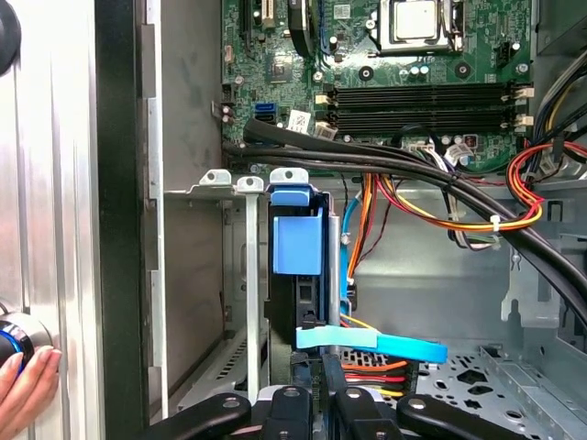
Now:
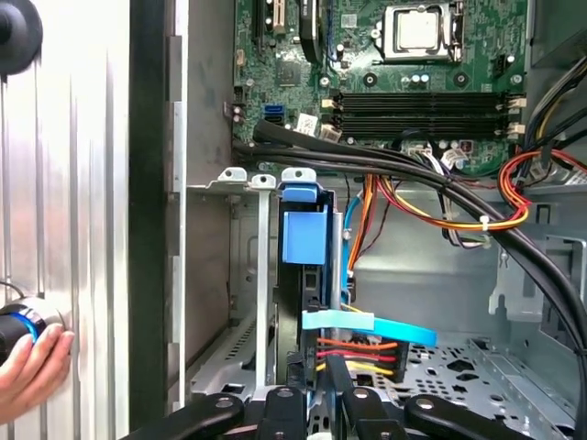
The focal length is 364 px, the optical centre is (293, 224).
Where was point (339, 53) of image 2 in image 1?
[333, 46]
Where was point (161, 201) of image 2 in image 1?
[136, 208]
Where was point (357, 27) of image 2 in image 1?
[350, 18]
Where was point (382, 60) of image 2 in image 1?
[378, 52]
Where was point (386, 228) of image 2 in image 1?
[388, 231]
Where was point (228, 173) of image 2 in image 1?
[211, 176]
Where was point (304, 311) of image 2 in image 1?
[299, 328]
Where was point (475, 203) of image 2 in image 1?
[483, 202]
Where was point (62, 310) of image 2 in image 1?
[49, 325]
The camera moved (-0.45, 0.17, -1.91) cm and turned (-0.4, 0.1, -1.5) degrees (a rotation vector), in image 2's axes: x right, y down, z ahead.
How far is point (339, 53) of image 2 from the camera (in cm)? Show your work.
In image 1: (333, 46)
Lens distortion: small
Without the rotation = (333, 46) rotated by (0.4, -0.1, 1.5) degrees = (337, 44)
Shift in y = 44 - 53 = -9 px, too small to triangulate
Depth by eye ~ 31.1 cm
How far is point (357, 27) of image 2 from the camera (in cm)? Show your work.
In image 1: (350, 18)
Lens distortion: small
Without the rotation = (350, 18) rotated by (0.4, -0.1, 1.5) degrees = (355, 16)
Shift in y = 16 - 27 = -11 px
Pixels from centre = 16 - 224 = -208 px
Depth = (focal length * move down - pixels from centre * move ahead) / shift = (364 * 0.17 - (-208) * (-1.91)) / (-11) = (61.88 - 397.28) / (-11) = -335.4 / (-11) = 30.5 cm
